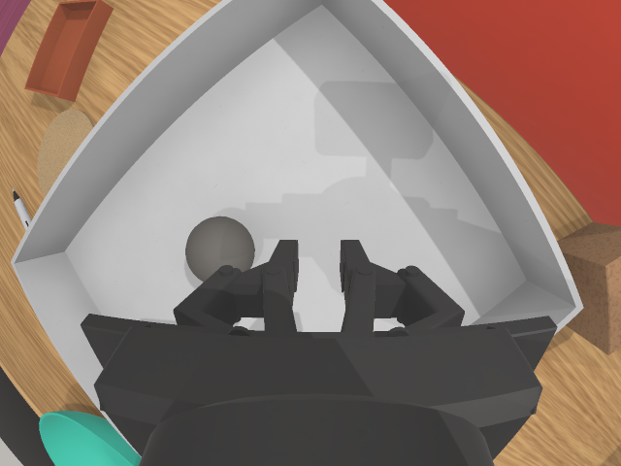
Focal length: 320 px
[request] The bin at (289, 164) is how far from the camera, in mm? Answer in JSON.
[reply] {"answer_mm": 198}
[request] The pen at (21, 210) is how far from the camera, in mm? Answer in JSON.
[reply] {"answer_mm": 233}
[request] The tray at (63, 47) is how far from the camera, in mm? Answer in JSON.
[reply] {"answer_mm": 213}
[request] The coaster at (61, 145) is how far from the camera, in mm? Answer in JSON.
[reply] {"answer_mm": 222}
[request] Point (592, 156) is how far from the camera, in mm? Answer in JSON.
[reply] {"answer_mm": 502}
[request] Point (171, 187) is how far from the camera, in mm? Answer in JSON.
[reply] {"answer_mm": 211}
